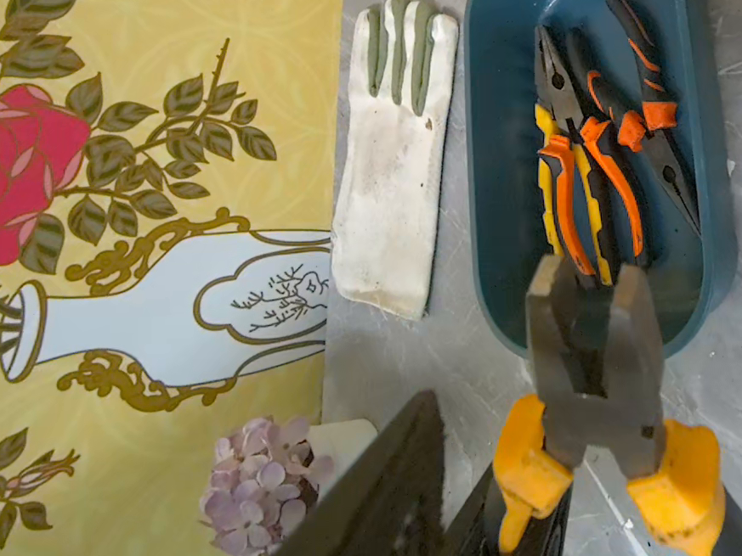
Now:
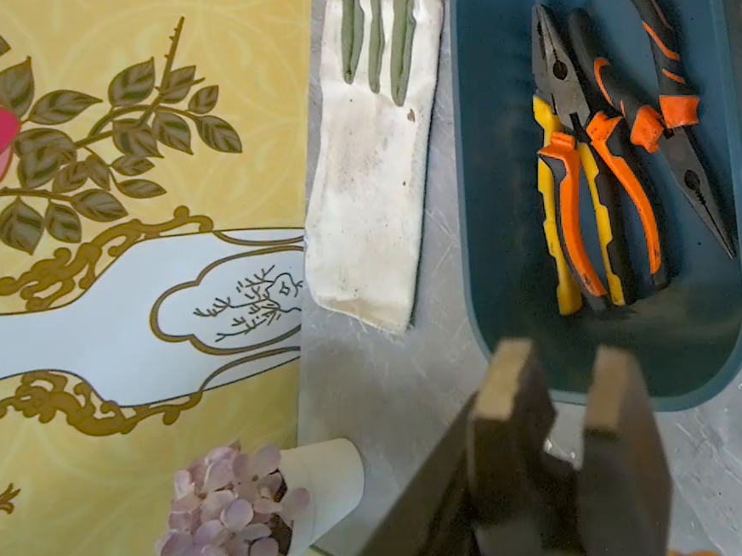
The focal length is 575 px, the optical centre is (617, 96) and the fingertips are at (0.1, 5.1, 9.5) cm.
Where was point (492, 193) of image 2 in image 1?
[498, 190]
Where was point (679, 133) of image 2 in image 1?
[658, 134]
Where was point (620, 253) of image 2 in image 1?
[608, 239]
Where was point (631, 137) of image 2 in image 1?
[618, 138]
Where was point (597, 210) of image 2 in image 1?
[589, 202]
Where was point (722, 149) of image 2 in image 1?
[691, 146]
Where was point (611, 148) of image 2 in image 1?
[601, 148]
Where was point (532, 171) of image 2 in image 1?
[533, 170]
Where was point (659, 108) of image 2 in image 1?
[641, 112]
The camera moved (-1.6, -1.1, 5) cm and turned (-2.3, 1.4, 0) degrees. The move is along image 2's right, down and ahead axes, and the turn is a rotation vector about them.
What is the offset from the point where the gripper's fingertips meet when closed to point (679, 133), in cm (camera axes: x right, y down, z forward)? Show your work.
In image 1: (658, 134)
Lens distortion: small
Without the rotation = (658, 134) rotated by (2.3, -1.4, 0) degrees = (644, 111)
Shift in x = 644 - 679 = -35 px
Pixels from centre = 644 - 617 = 27 px
Depth = (focal length · move right - pixels from centre · move ahead) / shift = (575 · (-1.6) - 27 · 5) / (-35) = (-920 - 135) / (-35) = -1055 / (-35) = 30.1 cm
Right of the camera ≈ 3.3 cm
Down from the camera ≈ 1.8 cm
Offset = (right, down, depth) - fingertips = (3.3, 1.8, 30.1) - (0.1, 5.1, 9.5) = (3.2, -3.3, 20.6) cm
If I closed now, would that point be between the fingertips? no
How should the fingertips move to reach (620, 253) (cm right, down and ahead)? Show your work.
In image 1: (608, 239)
Lens distortion: small
Without the rotation = (608, 239) rotated by (2.3, -1.4, 0) degrees = (594, 215)
Shift in y = 215 - 253 = -38 px
Pixels from centre = 215 - 96 = 119 px
Depth = (focal length · move down - pixels from centre · move ahead) / shift = (575 · (-1.1) - 119 · 5) / (-38) = (-632.5 - 595) / (-38) = -1227.5 / (-38) = 32.3 cm
Right of the camera ≈ 0.2 cm
Down from the camera ≈ 8.3 cm
Offset = (right, down, depth) - fingertips = (0.2, 8.3, 32.3) - (0.1, 5.1, 9.5) = (0.1, 3.2, 22.8) cm
If I closed now, would that point be between the fingertips? no
